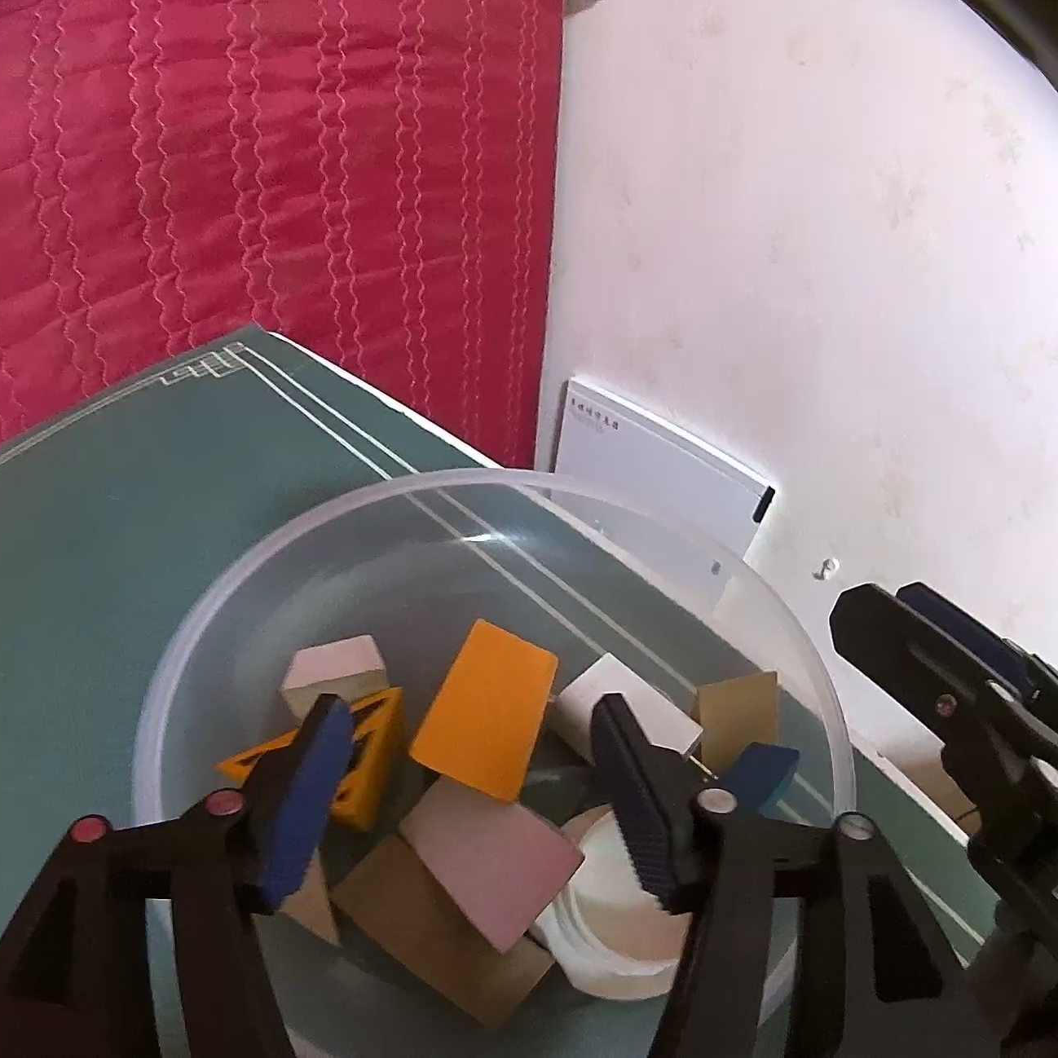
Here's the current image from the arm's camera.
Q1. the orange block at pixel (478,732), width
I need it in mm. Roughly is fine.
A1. ~28 millimeters.

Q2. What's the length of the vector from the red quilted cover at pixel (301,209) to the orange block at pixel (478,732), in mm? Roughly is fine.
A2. ~545 millimeters.

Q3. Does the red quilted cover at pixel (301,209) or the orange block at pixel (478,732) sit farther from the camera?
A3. The red quilted cover.

